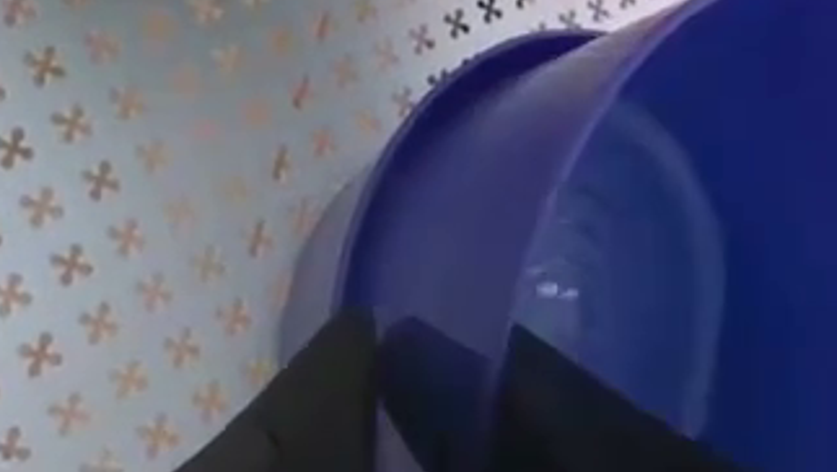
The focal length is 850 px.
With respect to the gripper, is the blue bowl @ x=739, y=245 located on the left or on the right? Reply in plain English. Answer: To grasp the blue bowl @ x=739, y=245, the jaws have to slide right.
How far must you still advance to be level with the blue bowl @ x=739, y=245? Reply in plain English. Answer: Moving straight along its axis, the tool tip reaches the level of the blue bowl @ x=739, y=245 after 4.7 centimeters.
